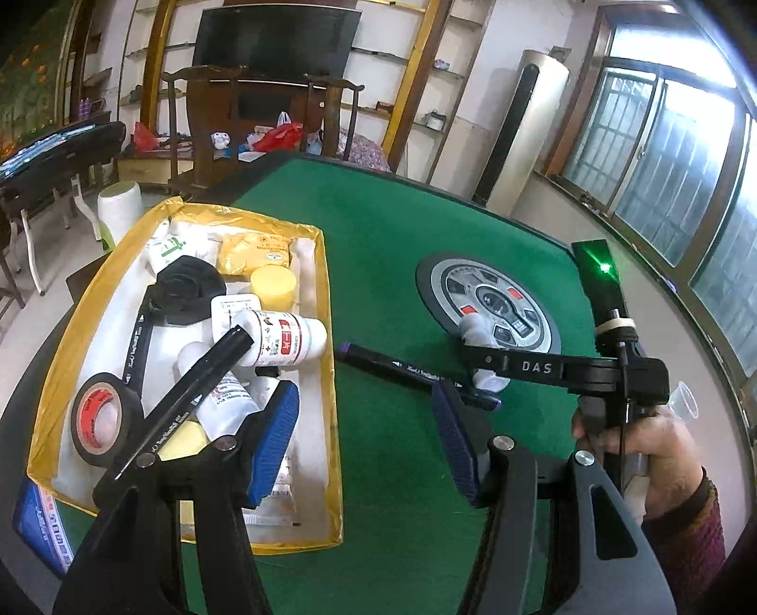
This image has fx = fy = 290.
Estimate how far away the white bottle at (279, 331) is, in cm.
18.1
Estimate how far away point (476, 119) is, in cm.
178.3
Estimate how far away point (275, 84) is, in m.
1.608
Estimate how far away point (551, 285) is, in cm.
47.7
